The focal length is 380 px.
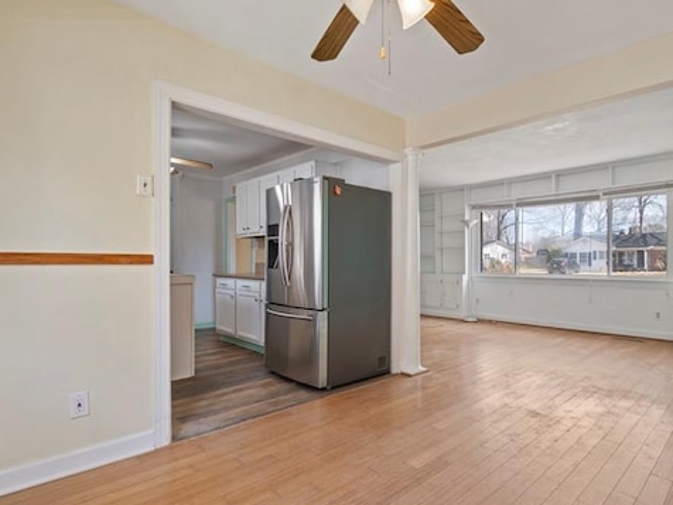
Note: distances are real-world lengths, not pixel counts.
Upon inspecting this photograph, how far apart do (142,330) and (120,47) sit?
5.22 ft

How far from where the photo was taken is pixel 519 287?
6.36 meters

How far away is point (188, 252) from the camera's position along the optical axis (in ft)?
21.1

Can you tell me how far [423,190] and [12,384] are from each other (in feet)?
23.0

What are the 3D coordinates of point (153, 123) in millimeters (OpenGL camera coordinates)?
(-1040, 746, -2360)

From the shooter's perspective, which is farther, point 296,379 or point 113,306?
point 296,379

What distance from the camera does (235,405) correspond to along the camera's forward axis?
2.94m

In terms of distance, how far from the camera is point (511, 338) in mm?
5166

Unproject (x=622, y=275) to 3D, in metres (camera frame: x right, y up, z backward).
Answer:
(4.28, -0.34, -5.15)

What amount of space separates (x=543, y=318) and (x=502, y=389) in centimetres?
358

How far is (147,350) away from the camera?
2.32 metres

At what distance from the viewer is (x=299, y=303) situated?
10.9 ft

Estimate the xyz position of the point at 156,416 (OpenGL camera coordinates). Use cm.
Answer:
(-102, -95, -231)

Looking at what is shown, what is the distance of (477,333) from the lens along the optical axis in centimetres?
569

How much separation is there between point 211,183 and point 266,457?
5.33 meters

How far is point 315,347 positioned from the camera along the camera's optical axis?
10.5 feet

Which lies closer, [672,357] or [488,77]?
[488,77]

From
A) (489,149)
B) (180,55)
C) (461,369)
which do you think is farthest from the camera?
(489,149)

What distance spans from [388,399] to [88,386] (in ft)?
6.41

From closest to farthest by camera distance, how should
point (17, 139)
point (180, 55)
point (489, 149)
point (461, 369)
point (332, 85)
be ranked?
point (17, 139) < point (180, 55) < point (332, 85) < point (461, 369) < point (489, 149)

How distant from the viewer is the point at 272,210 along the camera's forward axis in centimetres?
376

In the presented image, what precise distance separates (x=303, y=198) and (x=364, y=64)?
1.18 metres

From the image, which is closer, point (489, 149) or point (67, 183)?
point (67, 183)
